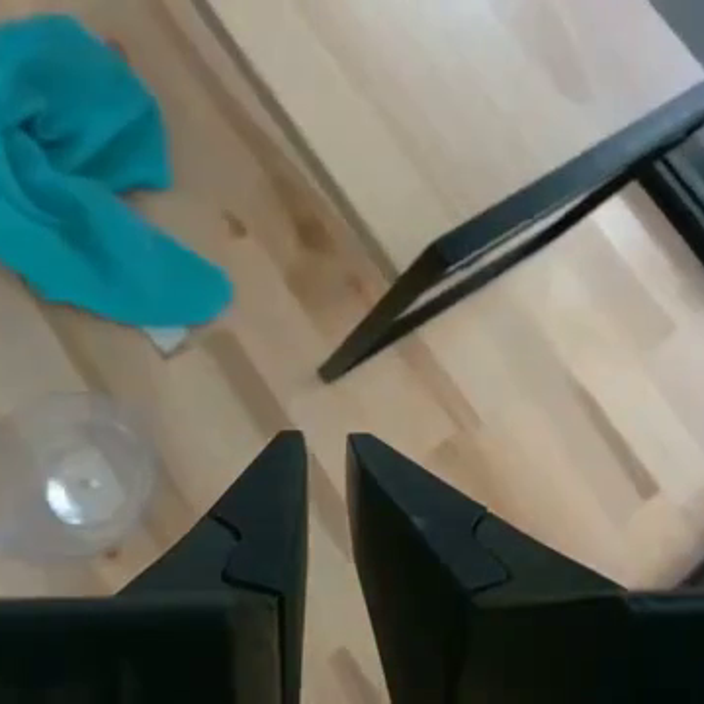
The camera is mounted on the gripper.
To aim at the teal cloth near (x=34, y=114), where should the TCP go, across and up or down in centimetres?
Needs 14.2 centimetres to the left and 5.4 centimetres up to point at the teal cloth near (x=34, y=114).
how far ahead along the gripper direction is the teal cloth near (x=34, y=114)
I need it in centimetres.
Looks like 26.2 centimetres.
